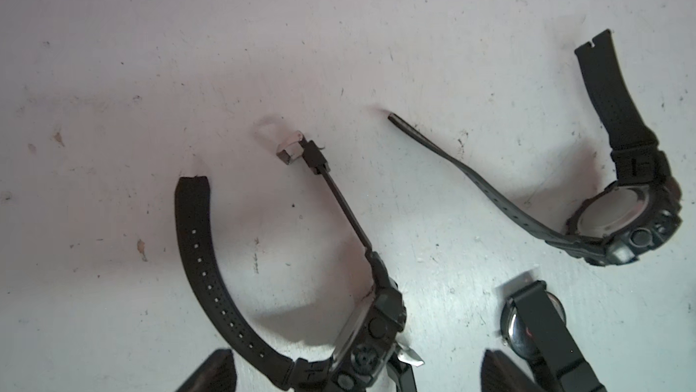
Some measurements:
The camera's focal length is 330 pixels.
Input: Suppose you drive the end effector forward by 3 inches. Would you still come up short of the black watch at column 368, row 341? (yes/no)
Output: no
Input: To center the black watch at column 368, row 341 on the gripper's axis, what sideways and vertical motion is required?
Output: right by 0.2 inches / down by 1.1 inches
